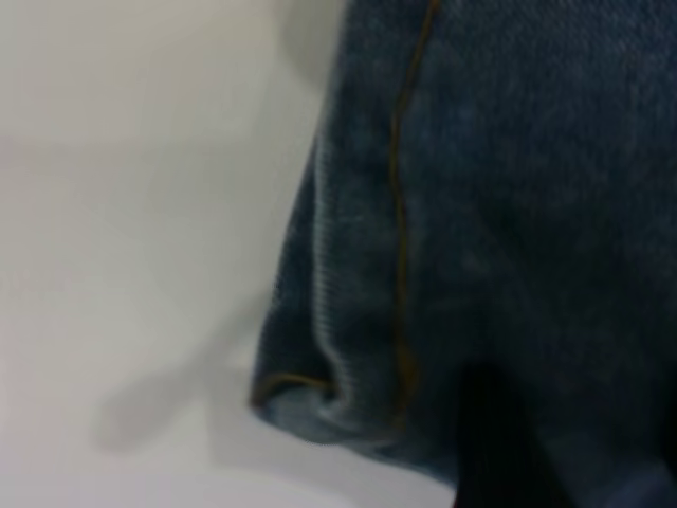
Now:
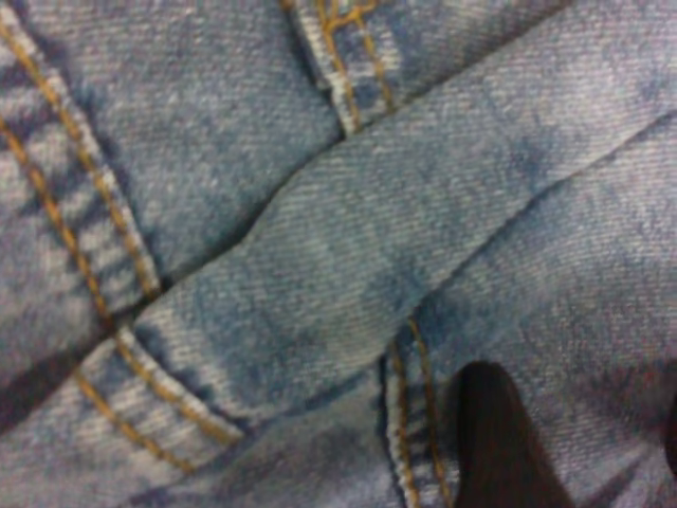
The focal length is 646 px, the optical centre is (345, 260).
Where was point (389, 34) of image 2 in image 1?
out of view
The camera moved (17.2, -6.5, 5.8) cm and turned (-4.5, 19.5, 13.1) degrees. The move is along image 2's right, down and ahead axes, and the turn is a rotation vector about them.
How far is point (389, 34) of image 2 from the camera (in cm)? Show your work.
Match in image 1: out of view, so can't triangulate
Depth ≈ 10.0 cm
